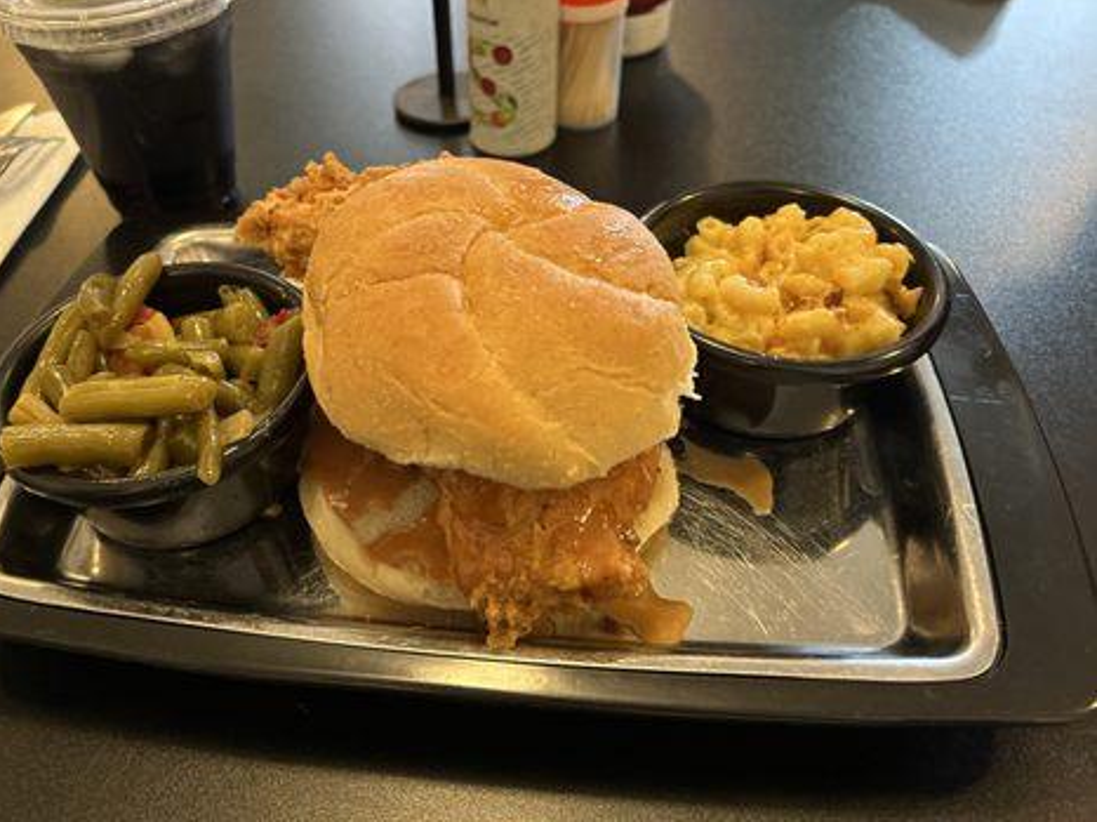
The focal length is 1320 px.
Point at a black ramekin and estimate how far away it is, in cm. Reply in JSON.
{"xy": [173, 488], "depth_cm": 38.5}
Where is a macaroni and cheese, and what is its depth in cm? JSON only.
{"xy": [796, 283], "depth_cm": 43.9}
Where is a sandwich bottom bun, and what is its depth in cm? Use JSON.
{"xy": [417, 585], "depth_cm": 39.3}
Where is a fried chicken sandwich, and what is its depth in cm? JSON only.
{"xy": [493, 399], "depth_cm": 36.2}
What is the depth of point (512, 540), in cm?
37.8
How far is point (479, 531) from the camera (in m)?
0.38
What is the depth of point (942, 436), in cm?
42.3
